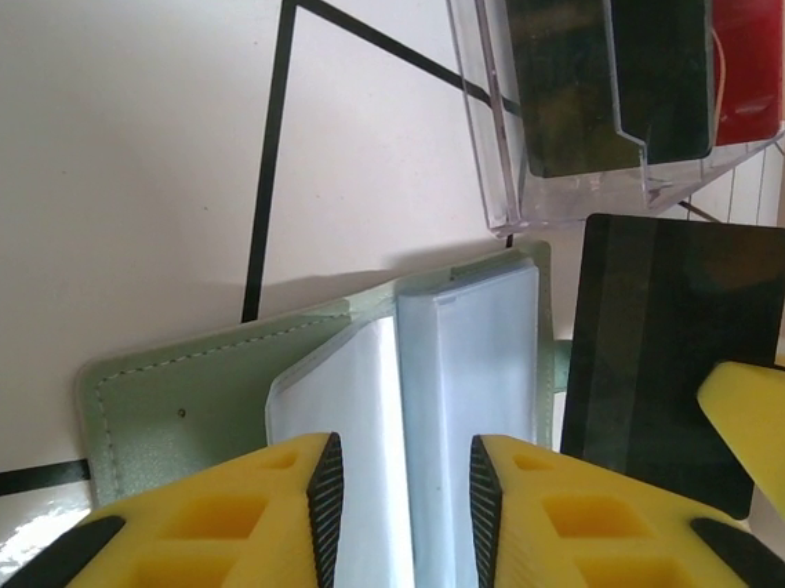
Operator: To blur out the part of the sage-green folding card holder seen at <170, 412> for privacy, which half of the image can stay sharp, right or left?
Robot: Right.
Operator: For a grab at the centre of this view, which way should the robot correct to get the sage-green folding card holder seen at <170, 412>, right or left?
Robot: Left.
